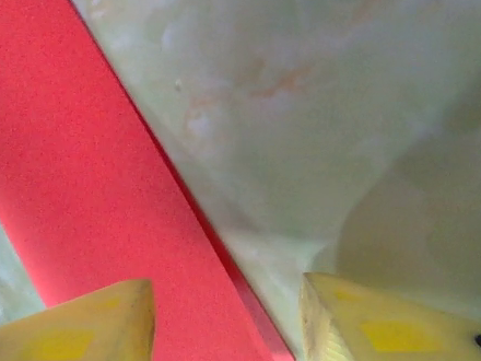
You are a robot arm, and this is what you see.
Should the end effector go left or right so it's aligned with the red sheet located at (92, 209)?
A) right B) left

B

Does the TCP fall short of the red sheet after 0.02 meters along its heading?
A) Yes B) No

A

